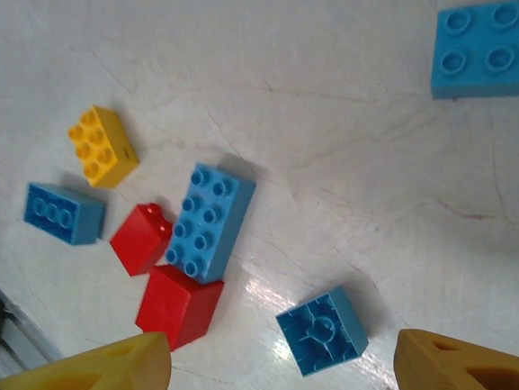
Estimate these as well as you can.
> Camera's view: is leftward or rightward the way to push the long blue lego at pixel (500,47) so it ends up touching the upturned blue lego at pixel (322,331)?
Leftward
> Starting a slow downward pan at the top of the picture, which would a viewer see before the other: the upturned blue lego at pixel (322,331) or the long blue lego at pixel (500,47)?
The long blue lego
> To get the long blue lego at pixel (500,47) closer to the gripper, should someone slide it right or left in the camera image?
Left
